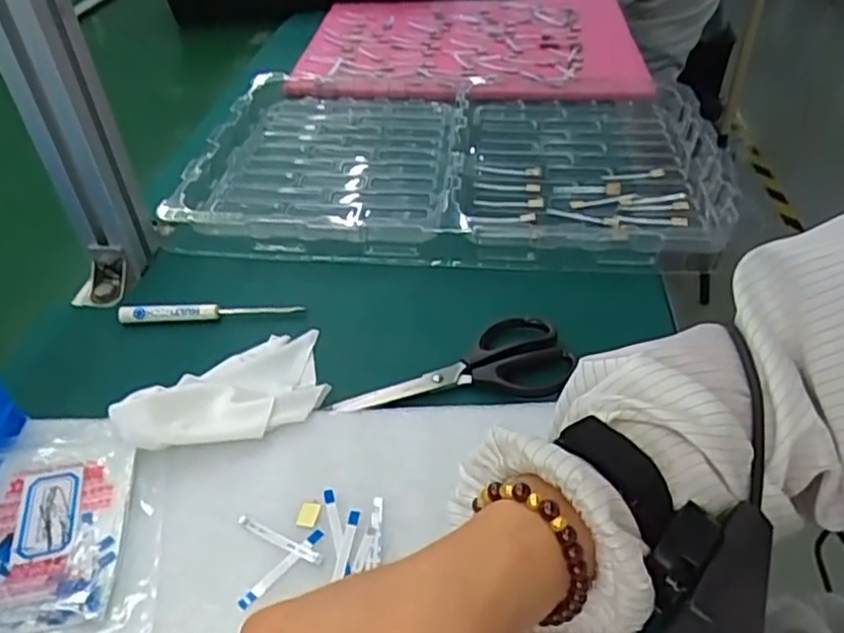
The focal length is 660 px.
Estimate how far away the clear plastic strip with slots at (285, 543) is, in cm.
33.1
